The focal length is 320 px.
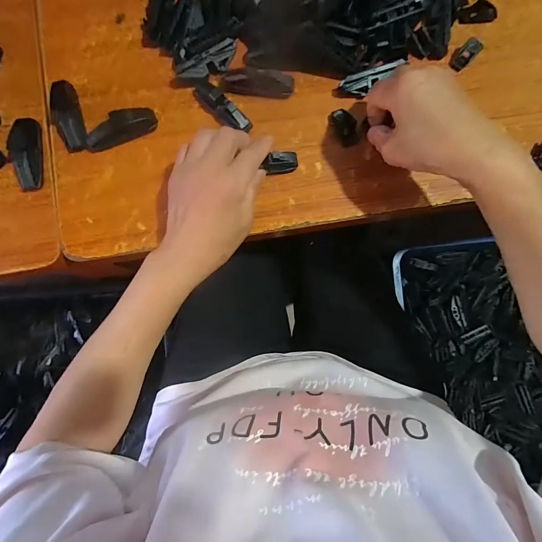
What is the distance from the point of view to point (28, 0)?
1.218 feet

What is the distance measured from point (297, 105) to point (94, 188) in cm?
23.6

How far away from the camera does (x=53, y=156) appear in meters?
0.34

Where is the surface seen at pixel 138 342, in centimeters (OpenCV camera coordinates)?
(-12.0, 6.5, 29.2)

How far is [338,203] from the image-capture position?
1.124 feet

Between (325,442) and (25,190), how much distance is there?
0.37 metres

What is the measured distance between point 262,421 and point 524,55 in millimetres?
483

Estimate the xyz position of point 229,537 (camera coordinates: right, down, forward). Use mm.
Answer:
(-24, 152, 180)

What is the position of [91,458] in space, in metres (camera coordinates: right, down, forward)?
(-0.141, 0.148, 0.251)

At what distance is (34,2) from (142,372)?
428 millimetres

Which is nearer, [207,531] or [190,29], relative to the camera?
[207,531]

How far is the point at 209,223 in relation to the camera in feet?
0.92

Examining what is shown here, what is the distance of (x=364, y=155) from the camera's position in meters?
0.35

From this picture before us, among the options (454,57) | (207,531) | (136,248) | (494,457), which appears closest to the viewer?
(207,531)

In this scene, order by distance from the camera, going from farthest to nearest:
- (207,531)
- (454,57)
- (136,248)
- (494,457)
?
(454,57) → (136,248) → (494,457) → (207,531)

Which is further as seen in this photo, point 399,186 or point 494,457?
point 399,186

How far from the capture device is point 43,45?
36.5 cm

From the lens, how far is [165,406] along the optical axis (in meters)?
0.40

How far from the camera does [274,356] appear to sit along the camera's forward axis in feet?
1.31

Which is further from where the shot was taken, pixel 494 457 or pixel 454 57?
pixel 454 57

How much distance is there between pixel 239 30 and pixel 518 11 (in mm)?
328

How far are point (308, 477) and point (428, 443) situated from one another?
8.9cm

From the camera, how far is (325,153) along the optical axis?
1.143 feet
